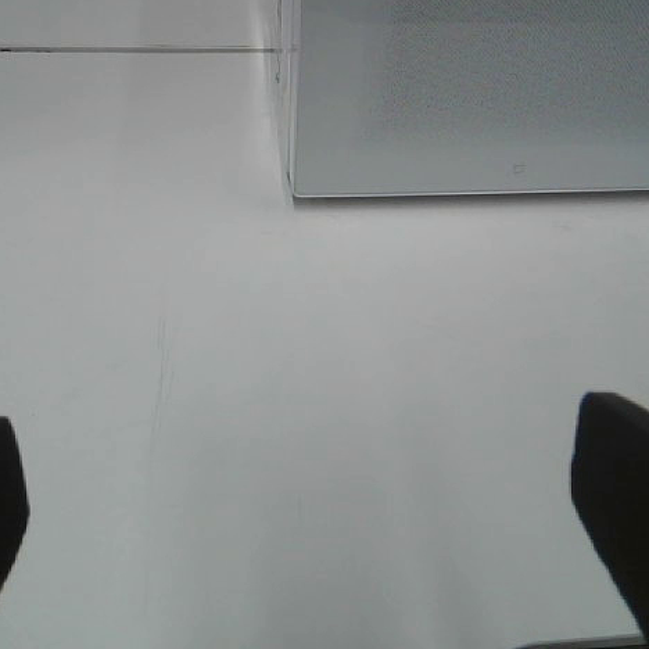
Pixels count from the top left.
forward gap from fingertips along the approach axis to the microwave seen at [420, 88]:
39 cm
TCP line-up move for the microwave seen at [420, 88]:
right: 9 cm; up: 3 cm
